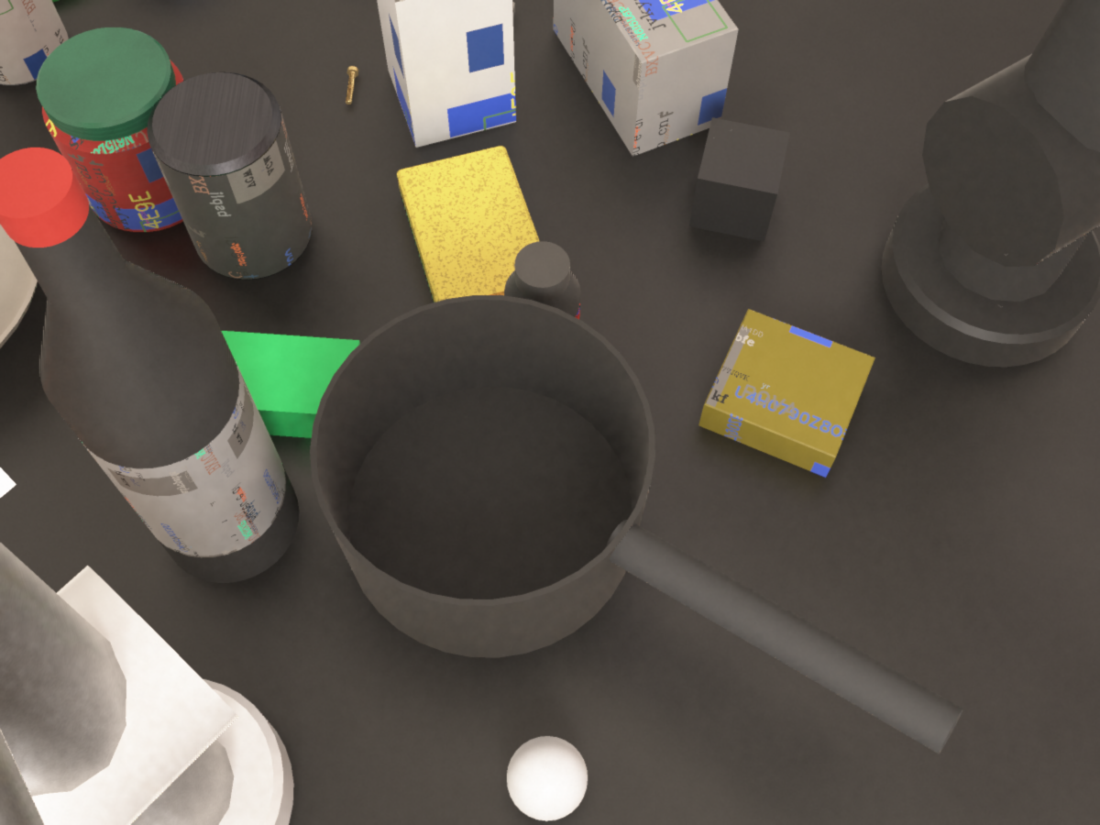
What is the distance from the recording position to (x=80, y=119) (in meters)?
0.680

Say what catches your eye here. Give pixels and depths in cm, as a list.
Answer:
- can (232, 173): 66.0 cm
- bolt (351, 82): 81.9 cm

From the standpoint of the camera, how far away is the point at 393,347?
643 mm

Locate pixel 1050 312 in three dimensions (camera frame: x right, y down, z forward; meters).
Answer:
(0.290, -0.058, 0.703)

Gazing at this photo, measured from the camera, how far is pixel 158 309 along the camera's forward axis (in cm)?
48.1

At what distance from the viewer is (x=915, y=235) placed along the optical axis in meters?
0.728

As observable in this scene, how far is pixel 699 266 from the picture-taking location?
75.9 centimetres

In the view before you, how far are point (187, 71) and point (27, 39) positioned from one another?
0.102 metres

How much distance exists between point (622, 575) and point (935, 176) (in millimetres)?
275

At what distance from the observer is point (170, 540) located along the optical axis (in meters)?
0.611

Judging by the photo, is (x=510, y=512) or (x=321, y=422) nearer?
(x=321, y=422)

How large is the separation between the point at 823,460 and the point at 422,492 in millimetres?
226

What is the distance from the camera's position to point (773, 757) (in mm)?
621

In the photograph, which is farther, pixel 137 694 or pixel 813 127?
pixel 813 127

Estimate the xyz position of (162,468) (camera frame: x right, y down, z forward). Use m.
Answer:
(-0.170, 0.025, 0.531)

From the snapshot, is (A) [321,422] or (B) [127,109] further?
(B) [127,109]

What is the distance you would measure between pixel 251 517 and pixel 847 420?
328 mm

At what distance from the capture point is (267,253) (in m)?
0.729
